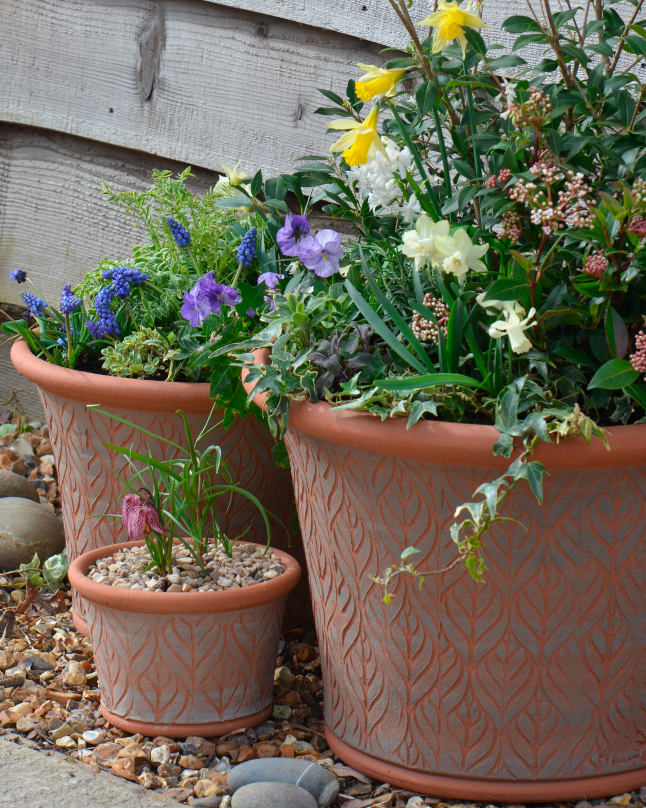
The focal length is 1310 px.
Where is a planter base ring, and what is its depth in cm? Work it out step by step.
Position in the image: (187, 728)
Opposite edges: (106, 720), (271, 713)
Size in the image = sqrt((271 - 106)^2 + (720 - 713)^2) = 165 px
Actual size: about 17.1 cm
Depth = focal length * actual size / size in the image = 1310 * 17.1 / 165 = 135.8 cm
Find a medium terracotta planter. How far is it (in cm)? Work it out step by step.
Position in the image: (161, 419)
Opposite edges: (11, 359), (299, 536)
Size in the image = sqrt((299 - 11)^2 + (536 - 359)^2) = 338 px
Actual size: about 39.1 cm
Depth = focal length * actual size / size in the image = 1310 * 39.1 / 338 = 151.5 cm
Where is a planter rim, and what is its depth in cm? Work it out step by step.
Position in the image: (178, 598)
Opposite edges: (69, 582), (289, 592)
Size in the image = sqrt((289 - 69)^2 + (592 - 582)^2) = 220 px
Actual size: about 22.3 cm
Depth = focal length * actual size / size in the image = 1310 * 22.3 / 220 = 132.8 cm
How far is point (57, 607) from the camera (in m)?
1.664
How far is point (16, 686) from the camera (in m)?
1.454
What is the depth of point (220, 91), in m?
1.884
